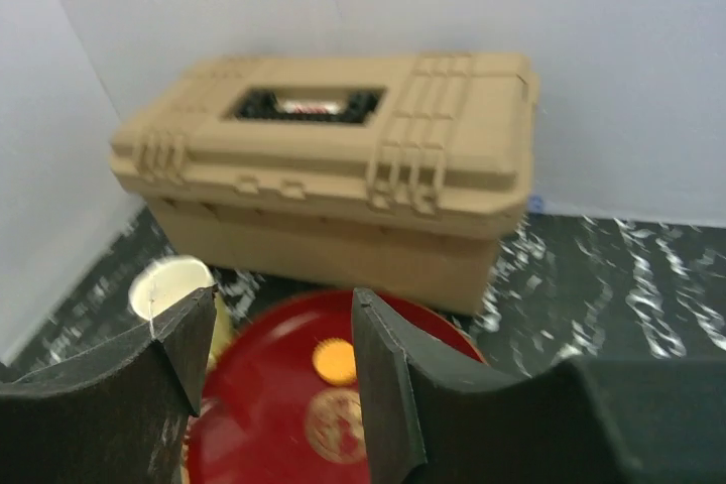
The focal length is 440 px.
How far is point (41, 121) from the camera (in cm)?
62.3
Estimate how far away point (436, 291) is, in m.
0.468
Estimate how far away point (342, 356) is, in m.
0.465
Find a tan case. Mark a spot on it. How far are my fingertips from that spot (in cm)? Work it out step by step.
Where the fingertips would meet: at (279, 298), depth: about 14.9 cm
Tan case: at (377, 202), depth: about 37.9 cm
Forward = object depth - fingertip depth = 37.9 - 14.9 = 23.0 cm
Right of the fingertips: about 7.3 cm
Down from the fingertips: about -5.6 cm
Distance = sqrt(forward^2 + right^2 + down^2) = sqrt(23.0^2 + 7.3^2 + (-5.6)^2) = 24.8 cm
